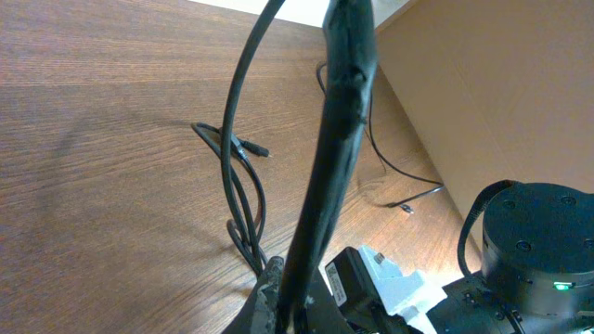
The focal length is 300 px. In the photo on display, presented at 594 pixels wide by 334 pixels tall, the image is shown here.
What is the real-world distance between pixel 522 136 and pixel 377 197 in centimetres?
50.0

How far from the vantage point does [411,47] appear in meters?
0.930

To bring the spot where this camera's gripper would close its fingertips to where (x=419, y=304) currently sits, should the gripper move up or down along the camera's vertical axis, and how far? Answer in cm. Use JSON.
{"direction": "down", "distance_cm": 4.6}

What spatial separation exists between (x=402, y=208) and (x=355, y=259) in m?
0.543

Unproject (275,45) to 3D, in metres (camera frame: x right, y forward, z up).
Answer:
(-0.046, 0.609, 0.247)

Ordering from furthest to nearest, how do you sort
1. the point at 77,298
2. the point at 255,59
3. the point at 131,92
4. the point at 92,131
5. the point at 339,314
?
the point at 255,59 → the point at 131,92 → the point at 92,131 → the point at 77,298 → the point at 339,314

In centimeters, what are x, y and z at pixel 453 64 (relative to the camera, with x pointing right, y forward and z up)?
(45.4, 87.3, 30.1)

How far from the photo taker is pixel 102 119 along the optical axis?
0.317 meters

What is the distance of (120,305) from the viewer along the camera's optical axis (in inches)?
10.24

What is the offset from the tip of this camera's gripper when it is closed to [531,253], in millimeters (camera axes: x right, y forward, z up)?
(124, 62, -12)

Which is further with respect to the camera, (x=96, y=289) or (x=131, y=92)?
(x=131, y=92)

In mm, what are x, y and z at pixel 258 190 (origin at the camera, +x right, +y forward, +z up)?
(-55, 422, -32)

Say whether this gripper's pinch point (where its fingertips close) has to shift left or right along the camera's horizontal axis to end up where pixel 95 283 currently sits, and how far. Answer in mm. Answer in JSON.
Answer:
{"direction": "left", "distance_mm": 172}

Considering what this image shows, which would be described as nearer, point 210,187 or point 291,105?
point 210,187

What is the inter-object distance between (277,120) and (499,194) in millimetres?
380

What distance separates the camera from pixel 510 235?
167 mm

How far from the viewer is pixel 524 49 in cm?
76.4

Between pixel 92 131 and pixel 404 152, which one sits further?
pixel 404 152

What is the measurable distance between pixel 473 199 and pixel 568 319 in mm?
830

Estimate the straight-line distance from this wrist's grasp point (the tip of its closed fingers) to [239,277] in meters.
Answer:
0.278

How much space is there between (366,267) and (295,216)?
0.265 metres

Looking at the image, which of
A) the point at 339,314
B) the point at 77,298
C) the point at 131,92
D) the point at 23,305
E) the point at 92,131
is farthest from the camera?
the point at 131,92

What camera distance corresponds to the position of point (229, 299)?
32.9 cm

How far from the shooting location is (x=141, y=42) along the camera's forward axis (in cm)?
39.1

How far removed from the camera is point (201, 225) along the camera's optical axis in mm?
343

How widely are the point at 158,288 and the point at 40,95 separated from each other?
8.55 inches

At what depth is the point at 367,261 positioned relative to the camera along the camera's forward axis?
0.191 m
